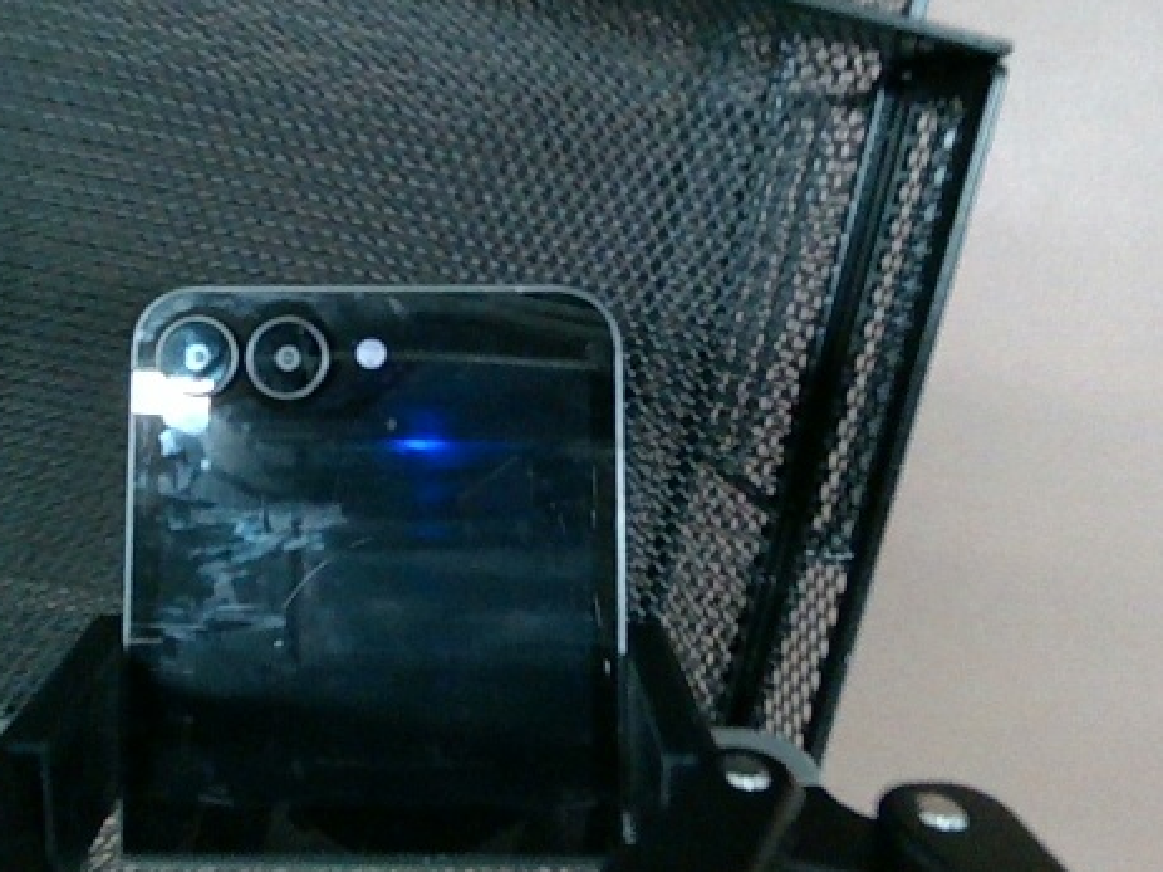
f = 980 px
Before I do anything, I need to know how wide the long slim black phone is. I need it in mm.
Around 73 mm
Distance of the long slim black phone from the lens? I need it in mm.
Around 144 mm
